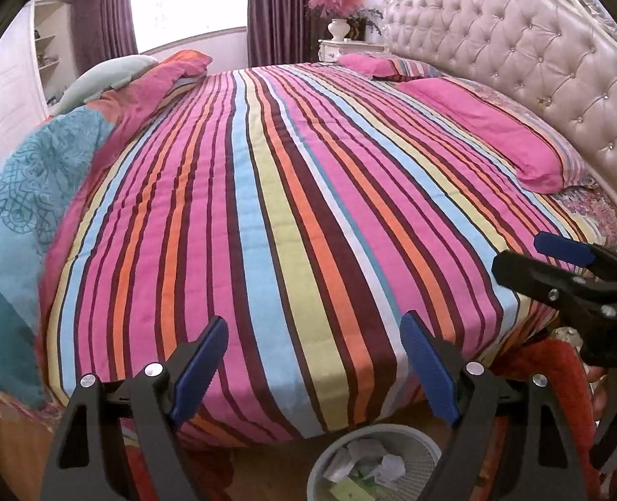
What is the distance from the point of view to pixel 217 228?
0.979ft

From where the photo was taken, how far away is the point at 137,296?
0.23 metres

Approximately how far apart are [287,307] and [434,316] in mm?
146

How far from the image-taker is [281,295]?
23.9 cm

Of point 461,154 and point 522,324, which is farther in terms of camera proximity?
point 461,154

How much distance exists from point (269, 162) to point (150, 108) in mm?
541

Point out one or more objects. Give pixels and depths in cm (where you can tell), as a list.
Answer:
- striped cover (272,212): 31.6 cm
- green note (353,490)
- pale round mesh wastebasket (418,436)
- red rug (568,380)
- tufted headboard (521,59)

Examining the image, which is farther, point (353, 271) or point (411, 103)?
point (411, 103)

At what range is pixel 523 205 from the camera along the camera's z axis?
0.34 metres

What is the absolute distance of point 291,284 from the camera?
0.25 meters

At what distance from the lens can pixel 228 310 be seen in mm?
229

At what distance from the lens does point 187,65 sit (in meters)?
0.78

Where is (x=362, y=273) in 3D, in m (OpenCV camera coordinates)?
(0.054, 0.023, 0.253)

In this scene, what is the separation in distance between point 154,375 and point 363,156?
16.64 inches

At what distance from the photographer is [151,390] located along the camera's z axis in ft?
0.19

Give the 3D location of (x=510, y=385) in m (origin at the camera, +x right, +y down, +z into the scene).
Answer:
(0.072, 0.048, 0.060)

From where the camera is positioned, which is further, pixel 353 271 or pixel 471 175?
pixel 471 175

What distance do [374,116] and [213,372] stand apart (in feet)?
2.07
